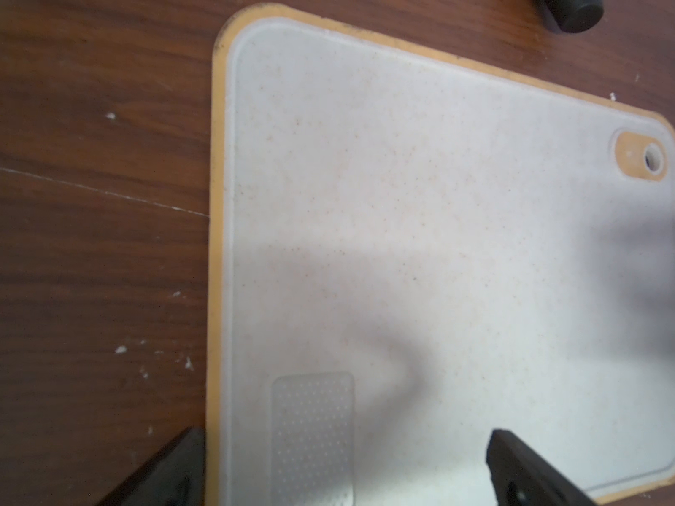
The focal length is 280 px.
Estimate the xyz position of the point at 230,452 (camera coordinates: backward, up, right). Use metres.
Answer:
(-0.094, -0.063, -0.036)

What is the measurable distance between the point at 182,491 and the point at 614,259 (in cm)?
21.4

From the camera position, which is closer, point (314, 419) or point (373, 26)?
point (314, 419)

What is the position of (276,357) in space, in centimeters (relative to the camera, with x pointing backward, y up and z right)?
(-10.1, -3.5, -2.2)

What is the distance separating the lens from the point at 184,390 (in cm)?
9.5

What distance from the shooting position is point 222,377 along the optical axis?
9.6 cm

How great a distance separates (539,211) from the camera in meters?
0.137

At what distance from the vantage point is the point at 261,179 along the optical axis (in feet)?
0.346

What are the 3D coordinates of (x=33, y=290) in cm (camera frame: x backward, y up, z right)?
(-8.8, -1.1, -9.2)

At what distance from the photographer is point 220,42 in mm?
107

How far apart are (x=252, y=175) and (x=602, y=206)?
179mm

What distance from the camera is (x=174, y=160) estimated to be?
0.331 feet

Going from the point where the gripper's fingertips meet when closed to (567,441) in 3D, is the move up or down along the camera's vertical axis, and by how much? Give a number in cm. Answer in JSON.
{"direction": "down", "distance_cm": 3.1}

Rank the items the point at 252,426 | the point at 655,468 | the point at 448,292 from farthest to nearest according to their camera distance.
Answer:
the point at 655,468
the point at 448,292
the point at 252,426

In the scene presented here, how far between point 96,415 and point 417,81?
16.5cm

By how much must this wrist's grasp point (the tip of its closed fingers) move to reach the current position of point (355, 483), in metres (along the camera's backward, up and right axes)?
(-0.011, -0.027, 0.004)

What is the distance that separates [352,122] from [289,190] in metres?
0.037

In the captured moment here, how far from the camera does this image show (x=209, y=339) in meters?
0.097

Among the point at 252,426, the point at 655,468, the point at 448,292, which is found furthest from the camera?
the point at 655,468

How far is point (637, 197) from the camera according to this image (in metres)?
0.157

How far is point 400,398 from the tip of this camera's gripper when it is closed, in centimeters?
2.8

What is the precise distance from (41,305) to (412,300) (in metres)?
0.124

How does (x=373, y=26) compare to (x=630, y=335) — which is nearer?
(x=373, y=26)

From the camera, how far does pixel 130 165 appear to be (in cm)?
9.8

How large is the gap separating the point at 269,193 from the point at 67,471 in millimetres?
102

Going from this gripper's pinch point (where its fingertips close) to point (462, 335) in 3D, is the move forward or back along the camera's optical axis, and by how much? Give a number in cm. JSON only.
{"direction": "forward", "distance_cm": 2.7}

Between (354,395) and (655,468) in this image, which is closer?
(354,395)
